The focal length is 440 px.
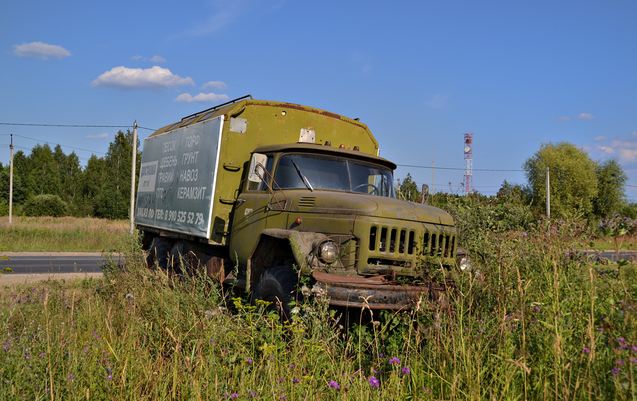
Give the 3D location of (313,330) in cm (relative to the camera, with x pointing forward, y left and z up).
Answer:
(361, 4, -108)

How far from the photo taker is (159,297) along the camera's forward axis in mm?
5297

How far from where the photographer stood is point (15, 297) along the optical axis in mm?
5766

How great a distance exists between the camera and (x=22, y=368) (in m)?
3.25

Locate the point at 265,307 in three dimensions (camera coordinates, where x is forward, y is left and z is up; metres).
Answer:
(4.98, 0.61, -1.22)

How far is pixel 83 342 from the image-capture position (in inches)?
161

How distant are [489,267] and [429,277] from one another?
0.95 meters

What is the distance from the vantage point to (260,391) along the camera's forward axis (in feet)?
10.1

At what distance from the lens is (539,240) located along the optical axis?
504 centimetres

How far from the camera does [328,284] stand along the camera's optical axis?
4.19 metres

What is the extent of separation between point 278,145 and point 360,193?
1.37m

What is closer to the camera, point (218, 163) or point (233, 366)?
point (233, 366)

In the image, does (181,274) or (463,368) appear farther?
(181,274)

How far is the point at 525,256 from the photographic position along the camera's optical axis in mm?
5395

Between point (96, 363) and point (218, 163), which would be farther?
point (218, 163)

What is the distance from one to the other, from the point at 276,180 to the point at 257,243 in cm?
103

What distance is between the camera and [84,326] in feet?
16.6

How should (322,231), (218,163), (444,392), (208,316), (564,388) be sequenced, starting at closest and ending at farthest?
(564,388) < (444,392) < (208,316) < (322,231) < (218,163)

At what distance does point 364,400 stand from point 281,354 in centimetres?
76

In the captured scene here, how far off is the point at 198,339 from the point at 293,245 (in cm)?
139

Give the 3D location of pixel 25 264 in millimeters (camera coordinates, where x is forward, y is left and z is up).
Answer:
(14555, 9755, -2131)

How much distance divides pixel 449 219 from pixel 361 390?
3.05m

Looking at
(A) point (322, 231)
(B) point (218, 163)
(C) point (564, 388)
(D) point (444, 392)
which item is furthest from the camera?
(B) point (218, 163)
